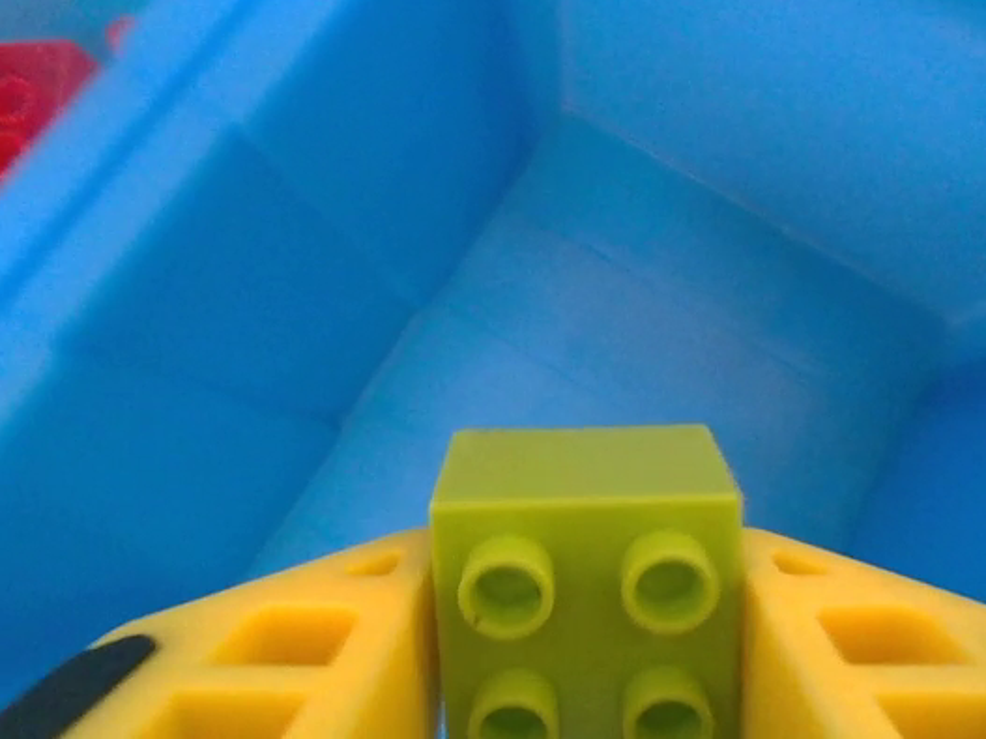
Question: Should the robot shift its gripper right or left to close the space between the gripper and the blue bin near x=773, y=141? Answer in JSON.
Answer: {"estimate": "right"}

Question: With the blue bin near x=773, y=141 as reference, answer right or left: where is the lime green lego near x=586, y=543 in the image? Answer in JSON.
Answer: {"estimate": "left"}

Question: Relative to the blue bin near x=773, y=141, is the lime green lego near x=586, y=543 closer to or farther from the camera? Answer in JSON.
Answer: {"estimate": "closer"}

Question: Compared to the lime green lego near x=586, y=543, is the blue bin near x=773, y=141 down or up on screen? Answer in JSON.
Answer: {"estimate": "up"}

